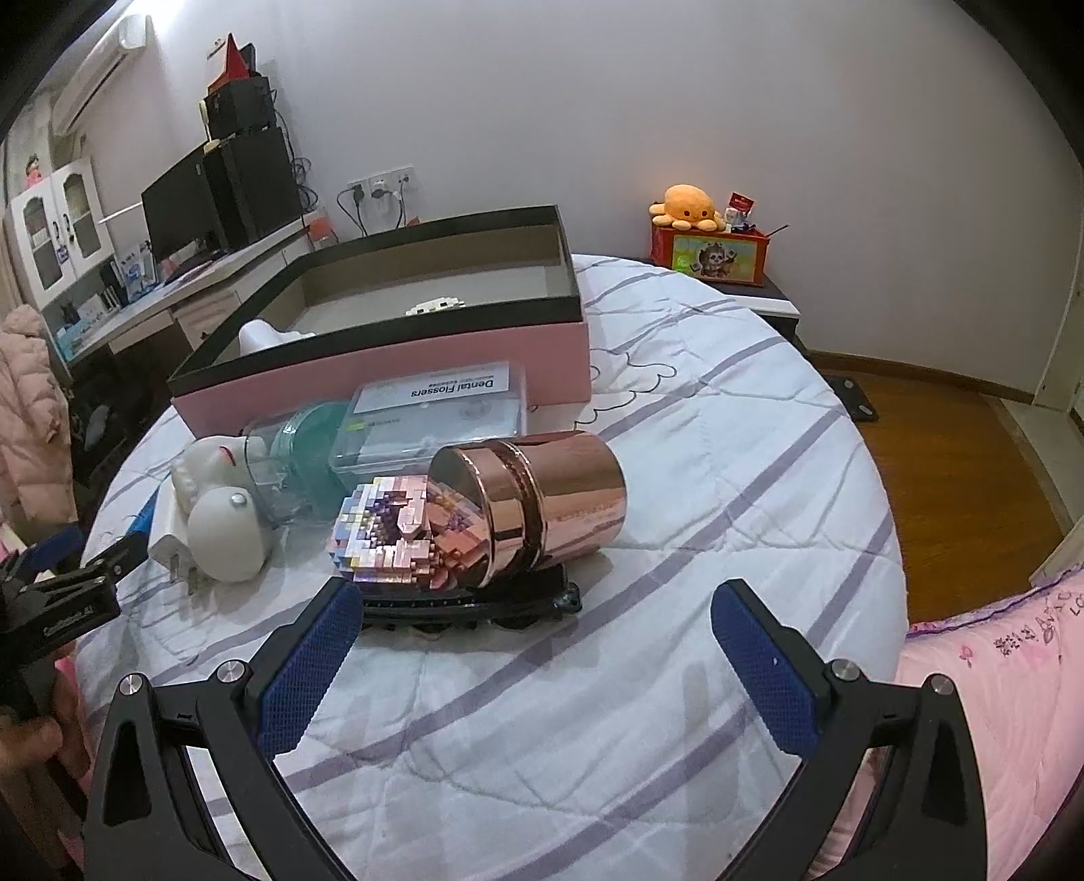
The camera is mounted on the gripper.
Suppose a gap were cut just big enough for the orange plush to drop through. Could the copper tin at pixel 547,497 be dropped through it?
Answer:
yes
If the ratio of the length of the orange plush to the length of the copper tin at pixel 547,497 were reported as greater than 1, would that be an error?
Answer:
no
